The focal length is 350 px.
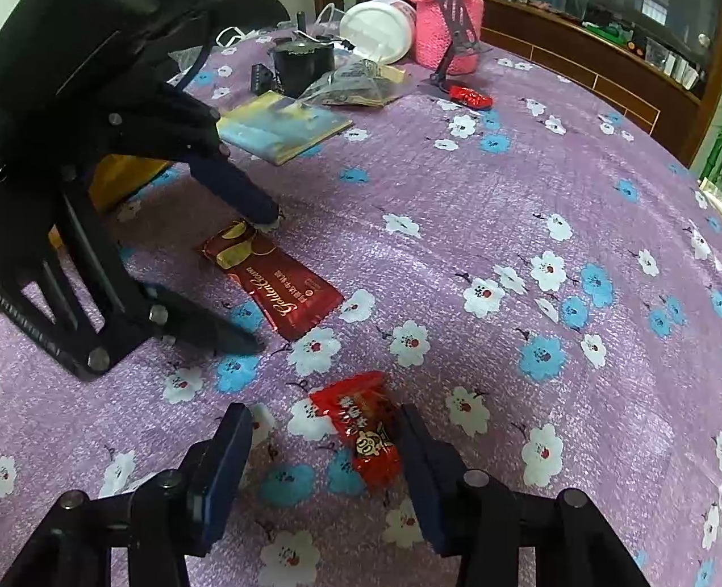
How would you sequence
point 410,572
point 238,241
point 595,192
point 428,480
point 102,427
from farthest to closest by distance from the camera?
point 595,192, point 238,241, point 102,427, point 410,572, point 428,480

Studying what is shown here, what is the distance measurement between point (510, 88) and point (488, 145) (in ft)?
0.533

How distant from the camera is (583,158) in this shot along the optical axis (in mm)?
255

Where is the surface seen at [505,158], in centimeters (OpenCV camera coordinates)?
(11.4, -10.5, 24.2)

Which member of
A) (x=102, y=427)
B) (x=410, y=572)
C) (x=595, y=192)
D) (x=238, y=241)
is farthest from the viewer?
(x=595, y=192)

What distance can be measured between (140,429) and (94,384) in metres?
0.040

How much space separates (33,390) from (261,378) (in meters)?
0.140

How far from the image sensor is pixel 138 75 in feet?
0.376

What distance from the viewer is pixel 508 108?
29.7 centimetres

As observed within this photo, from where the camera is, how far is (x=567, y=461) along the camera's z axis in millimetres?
120

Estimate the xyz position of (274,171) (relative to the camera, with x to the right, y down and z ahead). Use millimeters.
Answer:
(-57, -84, 224)

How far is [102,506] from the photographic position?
2.06 inches

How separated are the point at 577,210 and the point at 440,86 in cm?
19.0

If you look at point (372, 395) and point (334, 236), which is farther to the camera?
point (334, 236)

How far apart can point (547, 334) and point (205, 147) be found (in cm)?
18.6

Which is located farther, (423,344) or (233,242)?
(233,242)

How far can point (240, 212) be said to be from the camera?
7.09 inches

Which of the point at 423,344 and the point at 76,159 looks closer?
the point at 76,159

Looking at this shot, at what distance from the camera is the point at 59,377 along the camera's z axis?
131 millimetres

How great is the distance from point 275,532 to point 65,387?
0.432ft

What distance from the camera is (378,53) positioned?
332 millimetres

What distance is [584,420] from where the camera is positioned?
128mm

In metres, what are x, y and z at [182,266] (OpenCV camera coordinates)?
(-0.098, -0.016, 0.175)
